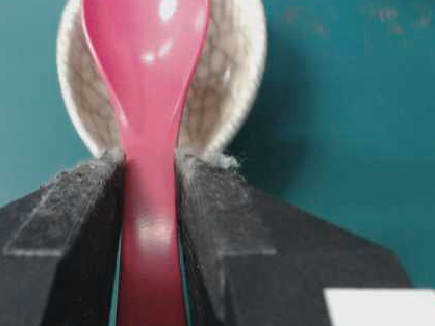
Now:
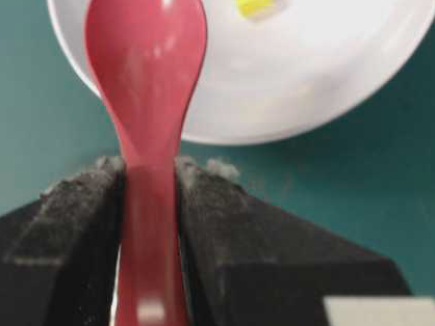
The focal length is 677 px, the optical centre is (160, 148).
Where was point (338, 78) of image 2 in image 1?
out of view
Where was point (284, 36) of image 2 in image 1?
out of view
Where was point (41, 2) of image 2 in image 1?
out of view
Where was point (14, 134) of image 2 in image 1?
out of view
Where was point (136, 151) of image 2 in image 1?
moved
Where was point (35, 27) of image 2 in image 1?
out of view
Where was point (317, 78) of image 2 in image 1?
out of view
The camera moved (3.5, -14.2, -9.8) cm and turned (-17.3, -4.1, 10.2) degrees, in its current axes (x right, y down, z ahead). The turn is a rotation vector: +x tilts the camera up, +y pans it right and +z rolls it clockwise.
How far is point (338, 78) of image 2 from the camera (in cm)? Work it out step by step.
Match in image 1: out of view, so can't triangulate
Estimated depth ≈ 26.5 cm
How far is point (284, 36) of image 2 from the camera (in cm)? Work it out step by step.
Match in image 1: out of view, so can't triangulate
Estimated depth ≈ 29.9 cm
